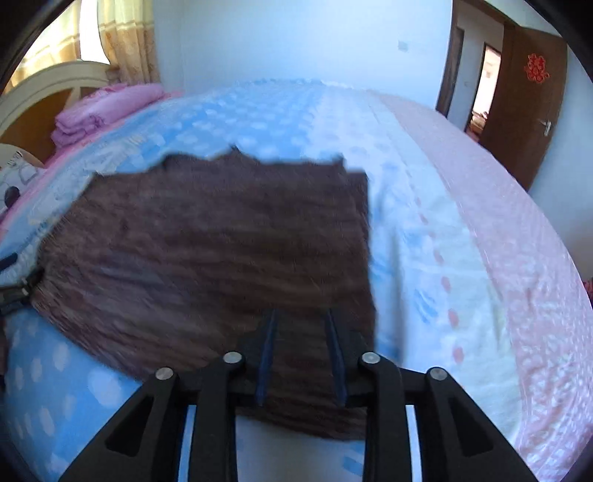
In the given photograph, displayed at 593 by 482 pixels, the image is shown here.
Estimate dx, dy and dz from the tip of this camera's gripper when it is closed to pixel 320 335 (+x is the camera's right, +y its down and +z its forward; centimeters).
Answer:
(1.1, 1.2, 0.1)

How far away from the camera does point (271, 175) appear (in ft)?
0.751

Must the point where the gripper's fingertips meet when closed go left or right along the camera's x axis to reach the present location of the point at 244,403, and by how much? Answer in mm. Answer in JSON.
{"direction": "left", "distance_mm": 19}

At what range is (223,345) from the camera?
12.6 cm

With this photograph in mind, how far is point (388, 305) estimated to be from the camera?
150mm

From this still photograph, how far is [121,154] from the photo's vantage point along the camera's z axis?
338 millimetres

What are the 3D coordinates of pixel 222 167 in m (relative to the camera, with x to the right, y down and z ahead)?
(-0.092, -0.105, 0.247)

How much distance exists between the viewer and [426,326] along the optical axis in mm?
140

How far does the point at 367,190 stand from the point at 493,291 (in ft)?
0.561

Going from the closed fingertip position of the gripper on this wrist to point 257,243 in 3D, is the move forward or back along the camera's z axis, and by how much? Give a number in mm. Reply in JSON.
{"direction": "forward", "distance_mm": 45}

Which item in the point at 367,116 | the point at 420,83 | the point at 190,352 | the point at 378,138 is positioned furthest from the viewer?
the point at 420,83

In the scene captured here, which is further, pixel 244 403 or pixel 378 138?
pixel 378 138

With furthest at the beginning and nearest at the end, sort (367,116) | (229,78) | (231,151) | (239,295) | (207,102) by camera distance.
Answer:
(229,78)
(207,102)
(367,116)
(231,151)
(239,295)

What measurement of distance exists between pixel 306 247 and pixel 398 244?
8.5 centimetres

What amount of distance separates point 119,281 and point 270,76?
7.040 ft

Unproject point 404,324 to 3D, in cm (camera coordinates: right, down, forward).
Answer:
(7.2, 4.8, 13.9)

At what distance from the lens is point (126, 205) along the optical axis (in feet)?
0.725

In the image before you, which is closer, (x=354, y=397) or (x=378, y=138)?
(x=354, y=397)

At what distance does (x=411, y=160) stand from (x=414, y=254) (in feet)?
0.726

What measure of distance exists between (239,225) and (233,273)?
4.7cm

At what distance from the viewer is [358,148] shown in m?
0.321

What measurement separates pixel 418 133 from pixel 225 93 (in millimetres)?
698

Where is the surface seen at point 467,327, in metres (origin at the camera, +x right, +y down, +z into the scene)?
(0.135, 0.058, 0.139)

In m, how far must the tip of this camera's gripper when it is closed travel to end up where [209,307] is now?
0.062

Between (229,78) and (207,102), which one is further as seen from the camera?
(229,78)

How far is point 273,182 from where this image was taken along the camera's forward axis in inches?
8.68

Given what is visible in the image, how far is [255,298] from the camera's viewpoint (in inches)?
5.75
